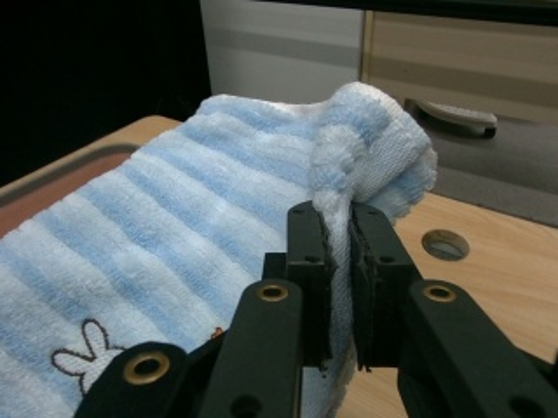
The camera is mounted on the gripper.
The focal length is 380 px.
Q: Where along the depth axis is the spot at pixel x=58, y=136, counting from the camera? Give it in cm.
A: 146.9
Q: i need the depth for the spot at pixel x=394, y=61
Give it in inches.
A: 51.9
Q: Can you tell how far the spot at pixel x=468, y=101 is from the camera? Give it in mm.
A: 1267
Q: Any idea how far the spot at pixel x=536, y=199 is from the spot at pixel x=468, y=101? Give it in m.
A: 0.459
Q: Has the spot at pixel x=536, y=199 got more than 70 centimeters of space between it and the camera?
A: yes
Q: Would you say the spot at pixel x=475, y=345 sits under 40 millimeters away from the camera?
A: no
